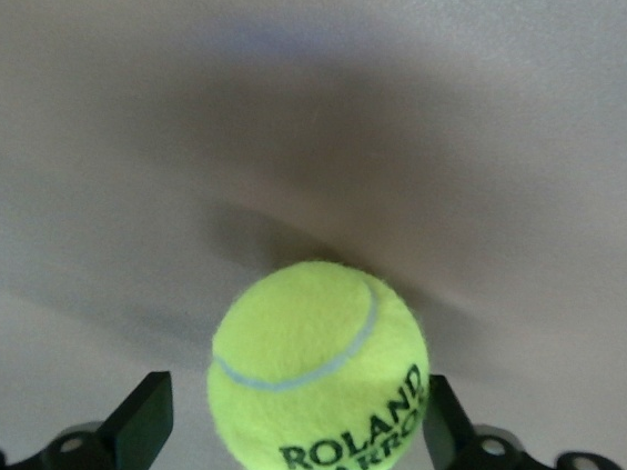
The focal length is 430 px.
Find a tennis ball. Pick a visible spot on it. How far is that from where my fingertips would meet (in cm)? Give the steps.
Where the fingertips would meet: pixel (301, 385), depth ≈ 16.4 cm
Tennis ball: pixel (319, 373), depth ≈ 11.2 cm
Ahead = object depth − fingertip depth = 11.2 − 16.4 = -5.2 cm
Right of the fingertips ≈ 0.8 cm
Down from the fingertips ≈ -2.2 cm
Distance = √(ahead² + right² + down²) = √((-5.2)² + 0.8² + (-2.2)²) = 5.7 cm
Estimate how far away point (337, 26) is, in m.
0.120
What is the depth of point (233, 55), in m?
0.126
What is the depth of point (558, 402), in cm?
17.5
